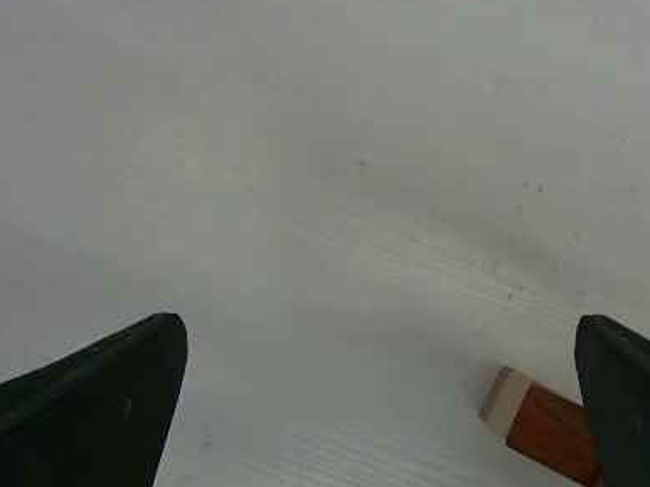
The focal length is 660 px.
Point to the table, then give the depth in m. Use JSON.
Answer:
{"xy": [367, 44], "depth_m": 0.336}

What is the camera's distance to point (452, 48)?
1.111ft

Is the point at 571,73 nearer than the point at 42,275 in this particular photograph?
No

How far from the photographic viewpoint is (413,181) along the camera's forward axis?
0.33m

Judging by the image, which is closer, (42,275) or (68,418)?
(68,418)

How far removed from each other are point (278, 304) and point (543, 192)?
149 mm

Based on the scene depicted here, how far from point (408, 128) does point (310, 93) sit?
52 mm

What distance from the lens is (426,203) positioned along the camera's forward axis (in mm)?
333

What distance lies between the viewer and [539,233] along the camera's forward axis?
1.105 feet

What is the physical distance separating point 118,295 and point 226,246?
0.178 feet

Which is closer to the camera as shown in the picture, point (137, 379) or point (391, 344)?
point (137, 379)

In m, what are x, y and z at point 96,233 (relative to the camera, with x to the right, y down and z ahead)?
(-0.106, -0.005, 0.323)

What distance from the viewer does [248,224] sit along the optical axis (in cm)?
32.7

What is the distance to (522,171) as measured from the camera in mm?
338

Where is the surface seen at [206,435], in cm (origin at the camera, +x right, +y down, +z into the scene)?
(-5.6, 9.1, 32.0)

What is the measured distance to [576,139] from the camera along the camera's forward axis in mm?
341

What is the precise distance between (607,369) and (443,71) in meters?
0.24

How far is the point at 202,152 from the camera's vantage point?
328 mm
